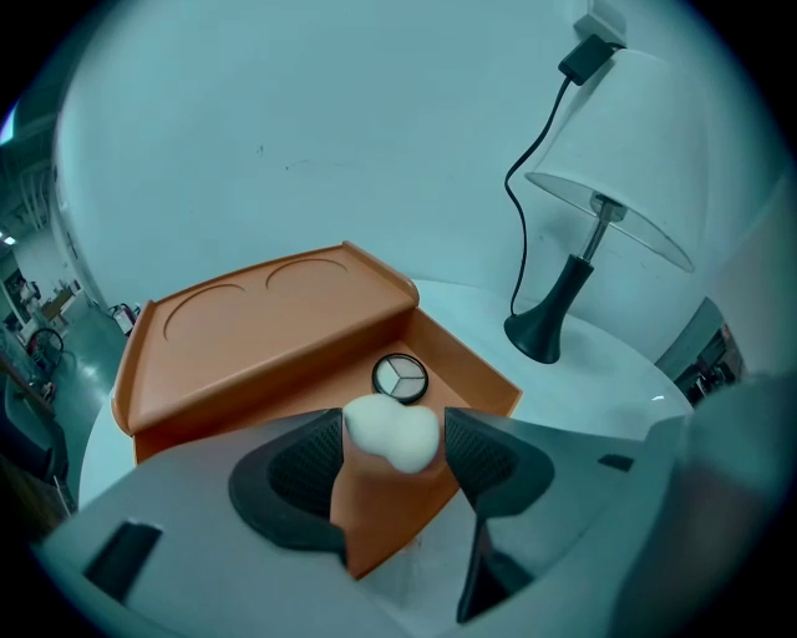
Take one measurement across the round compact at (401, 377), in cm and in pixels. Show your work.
Physical span: about 4.9 cm
Opposite edges: (375, 366), (427, 389)
Apparent span = sqrt((427 - 375)^2 + (389 - 366)^2) = 57 px
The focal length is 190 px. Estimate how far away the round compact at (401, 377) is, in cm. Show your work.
Depth = focal length * physical span / apparent span = 190 * 4.9 / 57 = 16.3 cm
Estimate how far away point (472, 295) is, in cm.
32.5
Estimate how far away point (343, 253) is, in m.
0.222
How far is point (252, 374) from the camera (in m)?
0.096
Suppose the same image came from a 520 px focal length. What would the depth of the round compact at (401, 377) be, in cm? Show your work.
Depth = focal length * physical span / apparent span = 520 * 4.9 / 57 = 44.7 cm
